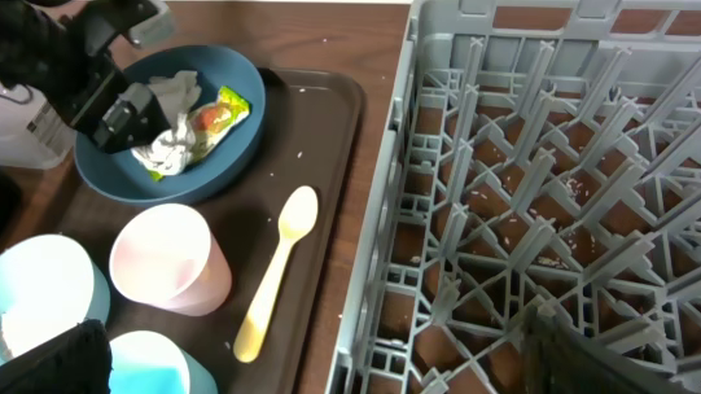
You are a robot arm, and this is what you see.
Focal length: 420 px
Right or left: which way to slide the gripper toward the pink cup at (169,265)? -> Left.
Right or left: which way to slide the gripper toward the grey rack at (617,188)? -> Right.
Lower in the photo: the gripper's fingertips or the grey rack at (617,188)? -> The gripper's fingertips.
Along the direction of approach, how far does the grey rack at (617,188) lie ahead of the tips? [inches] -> About 8.0 in.
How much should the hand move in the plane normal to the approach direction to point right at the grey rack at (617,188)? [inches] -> 8.6 in right, 1.7 in down.
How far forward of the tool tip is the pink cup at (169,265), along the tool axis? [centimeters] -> About 21.9 cm.
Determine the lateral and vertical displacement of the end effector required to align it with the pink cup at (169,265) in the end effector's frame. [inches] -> 4.5 in left, 4.7 in down.
